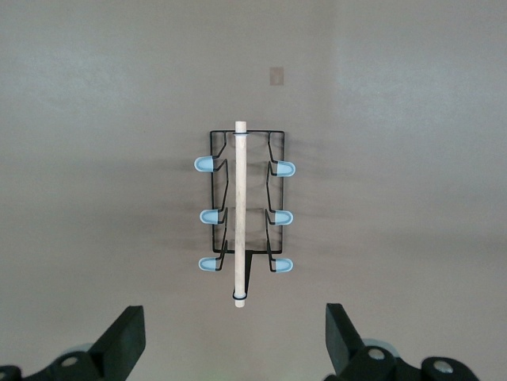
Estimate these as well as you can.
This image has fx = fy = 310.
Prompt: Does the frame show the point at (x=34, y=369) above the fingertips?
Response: No.

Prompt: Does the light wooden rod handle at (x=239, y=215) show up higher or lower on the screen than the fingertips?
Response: Higher.

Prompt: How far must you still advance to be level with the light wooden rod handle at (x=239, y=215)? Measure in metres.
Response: 0.237m.

